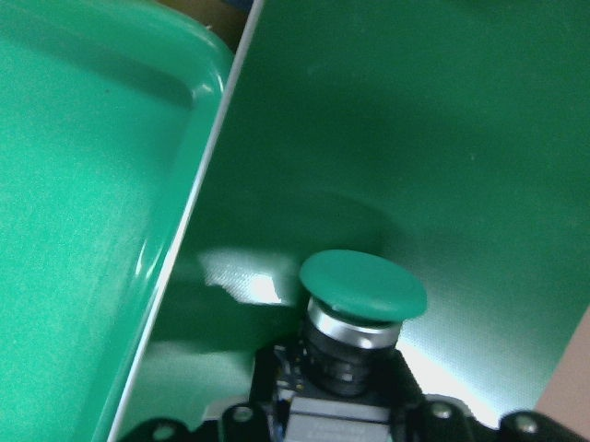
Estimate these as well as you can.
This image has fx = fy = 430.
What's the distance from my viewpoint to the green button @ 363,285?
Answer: about 5.2 inches
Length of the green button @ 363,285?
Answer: about 1.6 inches
